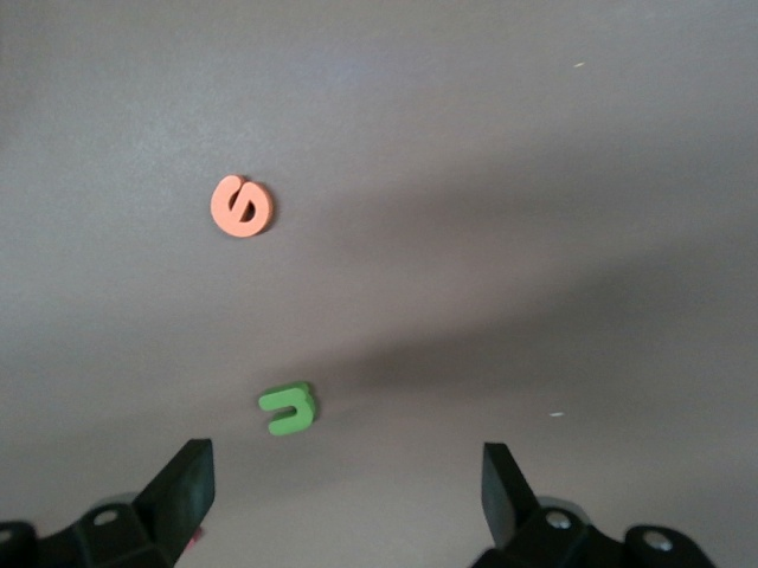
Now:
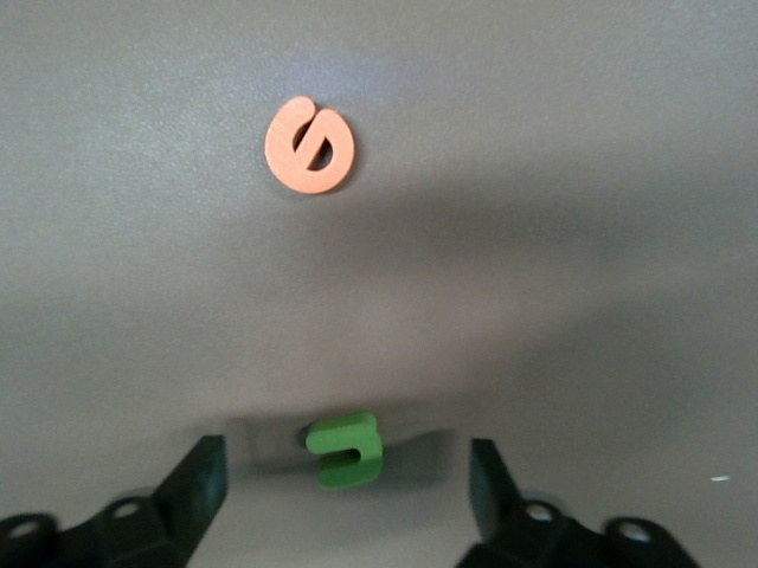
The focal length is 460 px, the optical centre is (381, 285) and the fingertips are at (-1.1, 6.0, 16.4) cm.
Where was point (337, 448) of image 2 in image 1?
[280, 406]
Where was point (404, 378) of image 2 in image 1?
[325, 354]
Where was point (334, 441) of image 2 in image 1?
[278, 401]
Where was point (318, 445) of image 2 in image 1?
[267, 404]
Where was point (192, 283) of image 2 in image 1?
[173, 299]
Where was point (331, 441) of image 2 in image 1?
[276, 401]
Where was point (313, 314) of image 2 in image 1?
[256, 315]
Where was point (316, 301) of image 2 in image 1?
[257, 306]
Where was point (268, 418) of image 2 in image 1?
[233, 387]
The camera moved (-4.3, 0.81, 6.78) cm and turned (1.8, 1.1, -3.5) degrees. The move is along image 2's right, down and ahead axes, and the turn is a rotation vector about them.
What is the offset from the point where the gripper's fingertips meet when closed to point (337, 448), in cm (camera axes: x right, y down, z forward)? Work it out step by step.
In image 1: (280, 406)
Lens distortion: small
With the camera's turn undone = (280, 406) rotated by (-1.8, -1.1, 3.5) degrees = (262, 415)
Disparity in x = 262 - 337 = -75 px
Pixels from centre = 262 - 381 = -119 px
Depth = (focal length * move right - pixels from centre * move ahead) / disparity = (460 * (-4.3) - (-119) * 6.78) / (-75) = (-1978 - (-806.82)) / (-75) = -1171.18 / (-75) = 15.6 cm
Right of the camera = (x - centre x) * depth / focal length = (337 - 381) * 15.6 / 460 = -1.5 cm
Down from the camera = (y - centre y) * depth / focal length = (448 - 285) * 15.6 / 460 = 5.5 cm
Offset = (right, down, depth) - fingertips = (-1.5, 5.5, 15.6) - (-1.1, 6.0, 16.4) = (-0.4, -0.5, -0.8) cm
Between the fingers? yes
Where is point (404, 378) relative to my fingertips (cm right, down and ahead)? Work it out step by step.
In image 1: (325, 354)
Lens distortion: small
With the camera's turn undone = (325, 354) rotated by (-1.8, -1.1, 3.5) degrees = (311, 365)
Disparity in x = 311 - 404 = -93 px
Pixels from centre = 311 - 381 = -70 px
Depth = (focal length * move right - pixels from centre * move ahead) / disparity = (460 * (-4.3) - (-70) * 6.78) / (-93) = (-1978 - (-474.6)) / (-93) = -1503.4 / (-93) = 16.2 cm
Right of the camera = (x - centre x) * depth / focal length = (404 - 381) * 16.2 / 460 = 0.8 cm
Down from the camera = (y - centre y) * depth / focal length = (378 - 285) * 16.2 / 460 = 3.3 cm
Offset = (right, down, depth) - fingertips = (0.8, 3.3, 16.2) - (-1.1, 6.0, 16.4) = (1.9, -2.7, -0.2) cm
Between the fingers? no
